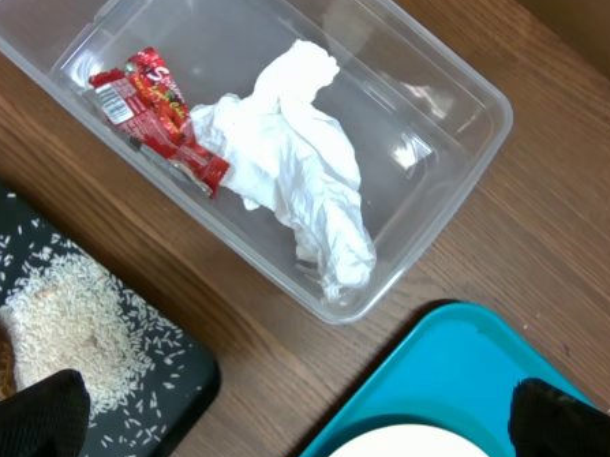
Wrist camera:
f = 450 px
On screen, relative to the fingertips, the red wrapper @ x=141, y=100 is higher.
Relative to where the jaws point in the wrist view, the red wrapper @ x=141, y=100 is 1.7 cm up.
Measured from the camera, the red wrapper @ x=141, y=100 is 34.9 cm away.
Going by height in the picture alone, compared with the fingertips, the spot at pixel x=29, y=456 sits lower.
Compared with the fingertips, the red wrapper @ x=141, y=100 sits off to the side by 12.7 cm to the left.
